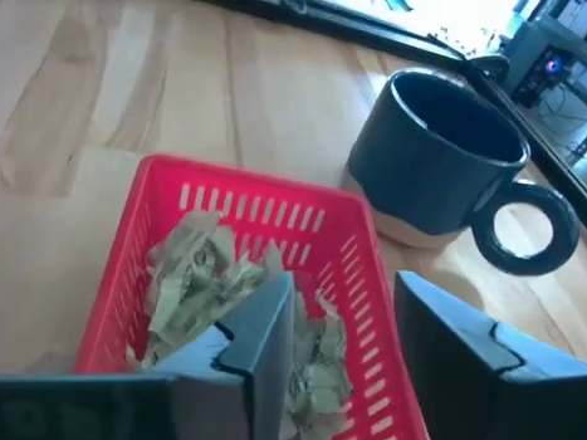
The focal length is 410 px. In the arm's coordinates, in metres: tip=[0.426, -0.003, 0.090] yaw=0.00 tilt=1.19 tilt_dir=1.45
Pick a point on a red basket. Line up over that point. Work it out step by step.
Red basket: at (304, 215)
Spot straight below the gripper: (270, 430)
Gap right in the image ≈ 0.001 m
Gap up in the image ≈ 0.093 m
Image right, in the arm's axes = (cos(yaw), sin(yaw)) = (cos(0.00), sin(0.00)) = (1.000, 0.000)
Image up, in the arm's axes = (-sin(yaw), cos(yaw)) = (0.000, 1.000)
Move = gap right × image right + gap up × image up = 0.001 × (1.000, 0.000) + 0.093 × (0.000, 1.000) = (0.001, 0.093) m
New position = tip + move = (0.426, -0.003) + (0.001, 0.093) = (0.427, 0.090) m
Length of the move = √(0.001² + 0.093²) = 0.093 m
Lined up to begin with (within 0.02 m)? 0.093 ≥ 0.02, so no
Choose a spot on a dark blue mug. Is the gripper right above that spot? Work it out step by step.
Dark blue mug: at (438, 159)
Spot straight below the gripper: (270, 430)
Gap right in the image ≈ 0.073 m
Gap up in the image ≈ 0.134 m
Image right, in the arm's axes = (cos(yaw), sin(yaw)) = (cos(0.00), sin(0.00)) = (1.000, 0.000)
Image up, in the arm's axes = (-sin(yaw), cos(yaw)) = (0.000, 1.000)
Move = gap right × image right + gap up × image up = 0.073 × (1.000, 0.000) + 0.134 × (0.000, 1.000) = (0.073, 0.134) m
New position = tip + move = (0.426, -0.003) + (0.073, 0.134) = (0.499, 0.131) m
Length of the move = √(0.073² + 0.134²) = 0.153 m
Lined up (within 0.02 m)? 0.153 ≥ 0.02, so no
